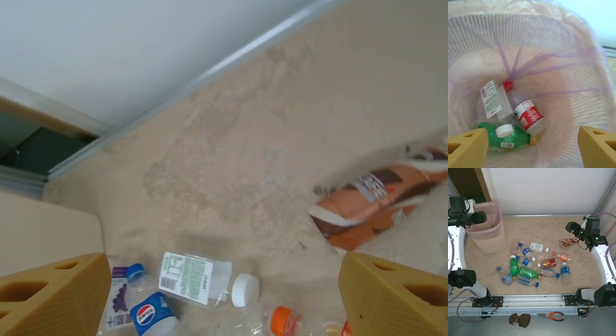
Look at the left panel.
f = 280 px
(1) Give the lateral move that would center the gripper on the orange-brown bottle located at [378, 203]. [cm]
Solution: 14.3 centimeters right.
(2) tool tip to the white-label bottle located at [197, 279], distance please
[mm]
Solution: 300 millimeters.
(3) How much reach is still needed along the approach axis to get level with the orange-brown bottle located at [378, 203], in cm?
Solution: 14.6 centimeters.
